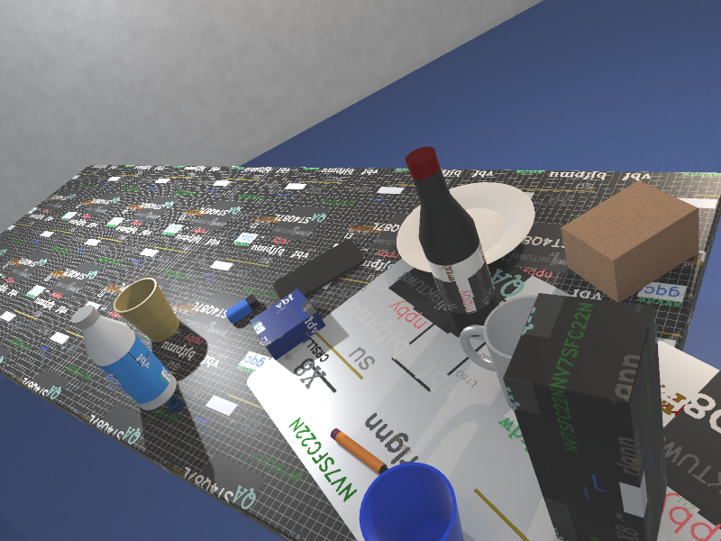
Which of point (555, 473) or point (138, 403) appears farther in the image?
point (138, 403)

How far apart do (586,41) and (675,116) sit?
2.818 feet

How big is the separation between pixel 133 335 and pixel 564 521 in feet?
1.810

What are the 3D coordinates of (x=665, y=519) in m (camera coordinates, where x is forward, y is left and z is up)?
(0.450, -0.242, -0.197)

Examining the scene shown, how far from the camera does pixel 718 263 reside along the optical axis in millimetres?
1486

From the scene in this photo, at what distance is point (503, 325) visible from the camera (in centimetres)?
56.2

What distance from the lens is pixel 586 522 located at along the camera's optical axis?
1.378 feet

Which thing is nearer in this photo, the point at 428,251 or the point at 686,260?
the point at 428,251

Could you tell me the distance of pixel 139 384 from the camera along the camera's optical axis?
743 mm

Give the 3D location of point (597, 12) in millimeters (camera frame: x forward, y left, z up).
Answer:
(2878, -1199, 1309)

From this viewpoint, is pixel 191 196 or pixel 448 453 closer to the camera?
pixel 448 453

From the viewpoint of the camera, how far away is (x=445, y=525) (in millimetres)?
506

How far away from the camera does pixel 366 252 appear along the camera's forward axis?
85.9 cm

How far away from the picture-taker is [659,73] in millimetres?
2254

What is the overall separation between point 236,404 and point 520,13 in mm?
3174

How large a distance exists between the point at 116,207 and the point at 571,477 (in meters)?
1.249

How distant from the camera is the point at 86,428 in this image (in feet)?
6.330

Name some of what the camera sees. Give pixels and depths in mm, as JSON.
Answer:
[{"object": "cup", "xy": [149, 312], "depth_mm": 841}, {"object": "bottle", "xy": [124, 358], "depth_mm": 719}]
